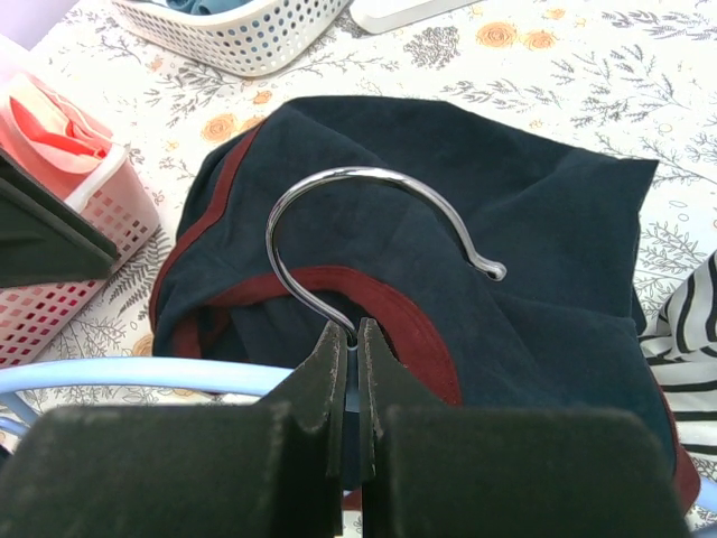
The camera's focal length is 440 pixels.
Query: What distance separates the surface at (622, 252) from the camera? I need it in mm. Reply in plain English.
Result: From the lens, the surface at (622, 252) is about 241mm away.
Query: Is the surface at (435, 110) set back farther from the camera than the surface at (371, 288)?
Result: Yes.
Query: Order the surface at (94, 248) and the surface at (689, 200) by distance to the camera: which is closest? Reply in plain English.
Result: Looking at the surface at (94, 248) and the surface at (689, 200), the camera sits closer to the surface at (94, 248).
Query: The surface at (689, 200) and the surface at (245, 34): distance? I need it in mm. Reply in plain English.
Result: The direct distance between the surface at (689, 200) and the surface at (245, 34) works out to 391mm.
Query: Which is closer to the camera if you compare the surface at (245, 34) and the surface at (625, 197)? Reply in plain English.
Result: Comparing the surface at (245, 34) and the surface at (625, 197), the smaller distance from the camera belongs to the surface at (625, 197).
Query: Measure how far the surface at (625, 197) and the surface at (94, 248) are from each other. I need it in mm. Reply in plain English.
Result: The distance separating the surface at (625, 197) and the surface at (94, 248) is roughly 290mm.
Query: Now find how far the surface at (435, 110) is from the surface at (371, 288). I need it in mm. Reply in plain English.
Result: Going straight from the surface at (371, 288) to the surface at (435, 110) covers 141mm.
